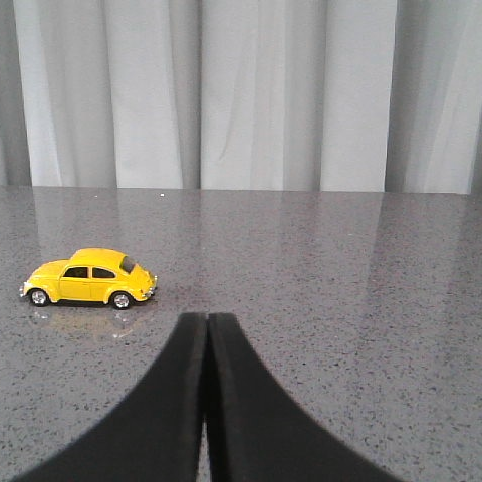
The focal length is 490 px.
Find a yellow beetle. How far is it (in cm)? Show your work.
Location: (103, 275)
Edges: (31, 275), (156, 280)
Span in pixels = √((156 - 31)² + (280 - 275)²) = 125 px
True span ≈ 10.4 cm
Distance = focal length × true span / span in pixels = 490 × 10.4 / 125 = 40.8 cm
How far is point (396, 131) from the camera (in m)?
0.74
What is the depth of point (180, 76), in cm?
71.2
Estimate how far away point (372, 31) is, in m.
0.66
